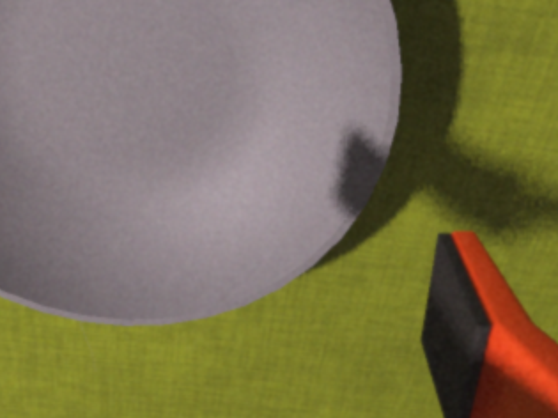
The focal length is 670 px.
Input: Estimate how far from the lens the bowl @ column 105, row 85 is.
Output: About 22.9 cm
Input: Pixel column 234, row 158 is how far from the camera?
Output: About 24.3 cm
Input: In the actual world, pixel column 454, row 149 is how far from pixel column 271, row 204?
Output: About 7.1 cm
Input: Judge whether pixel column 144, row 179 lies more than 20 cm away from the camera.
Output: Yes
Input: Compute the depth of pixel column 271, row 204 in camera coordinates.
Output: About 24.0 cm
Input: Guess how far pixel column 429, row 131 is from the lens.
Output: About 24.6 cm
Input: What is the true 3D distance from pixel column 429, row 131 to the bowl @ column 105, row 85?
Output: About 11.7 cm
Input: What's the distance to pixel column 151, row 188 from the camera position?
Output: About 25.0 cm
